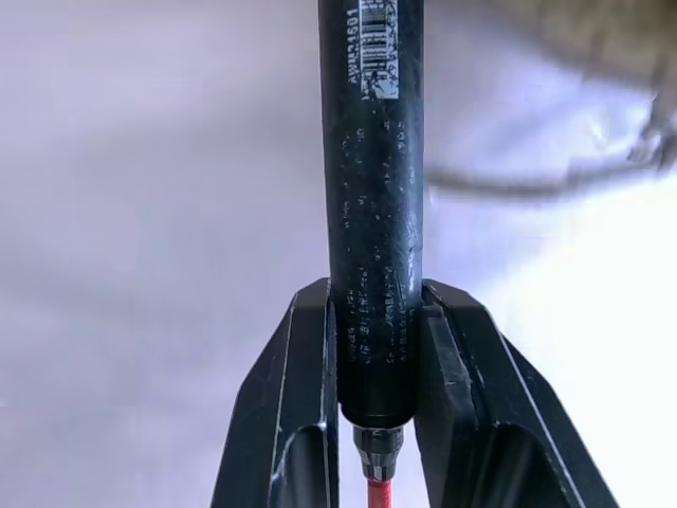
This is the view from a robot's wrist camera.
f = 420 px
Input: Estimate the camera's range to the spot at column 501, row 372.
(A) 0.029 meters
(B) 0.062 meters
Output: (B)
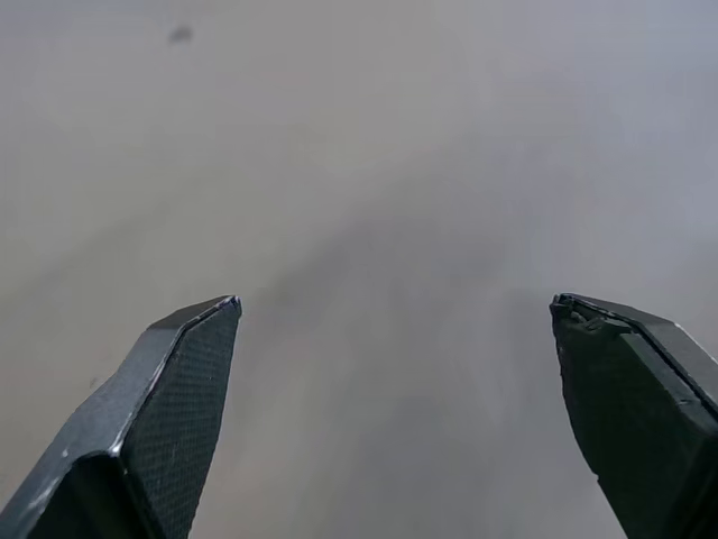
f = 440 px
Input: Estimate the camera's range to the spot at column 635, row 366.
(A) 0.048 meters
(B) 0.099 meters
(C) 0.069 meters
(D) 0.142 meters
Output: (C)
